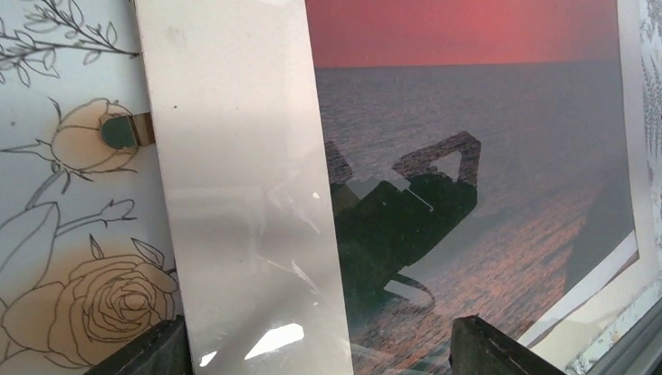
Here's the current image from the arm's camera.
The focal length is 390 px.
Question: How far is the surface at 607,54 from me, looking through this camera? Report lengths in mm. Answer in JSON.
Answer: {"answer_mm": 306}

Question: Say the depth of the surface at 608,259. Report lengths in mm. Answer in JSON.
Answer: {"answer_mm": 294}

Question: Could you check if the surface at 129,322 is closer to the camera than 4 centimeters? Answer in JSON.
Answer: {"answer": false}

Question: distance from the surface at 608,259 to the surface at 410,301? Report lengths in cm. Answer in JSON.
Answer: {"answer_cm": 22.7}

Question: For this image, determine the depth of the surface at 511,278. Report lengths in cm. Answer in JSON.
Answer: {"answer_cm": 20.0}

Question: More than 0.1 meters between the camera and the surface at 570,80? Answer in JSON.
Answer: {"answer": true}

